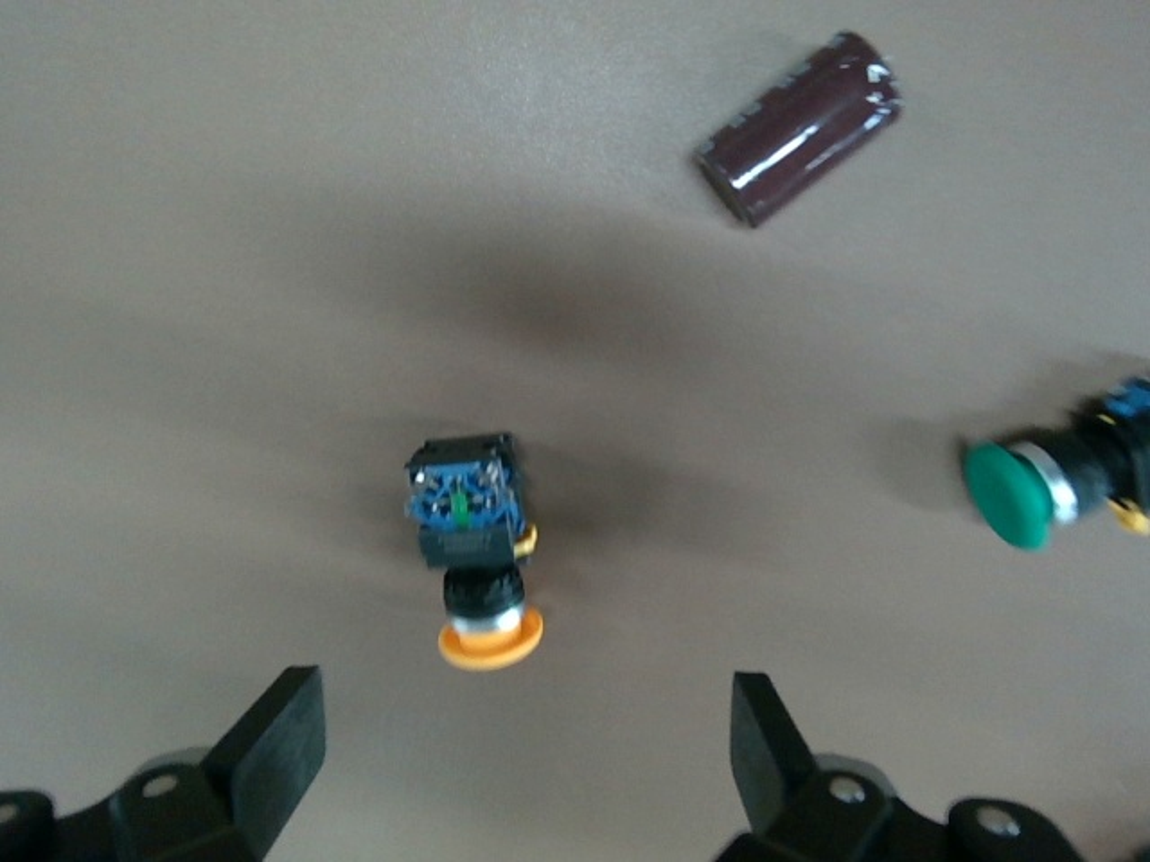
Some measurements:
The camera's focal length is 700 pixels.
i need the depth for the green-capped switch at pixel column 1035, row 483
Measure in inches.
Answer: About 8.8 in
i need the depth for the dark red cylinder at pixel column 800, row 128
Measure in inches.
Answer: About 7.6 in
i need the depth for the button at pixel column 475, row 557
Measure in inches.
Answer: About 9.5 in
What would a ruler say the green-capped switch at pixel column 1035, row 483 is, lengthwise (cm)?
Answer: About 3.8 cm
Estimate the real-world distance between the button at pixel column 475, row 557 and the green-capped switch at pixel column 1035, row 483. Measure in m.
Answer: About 0.187 m
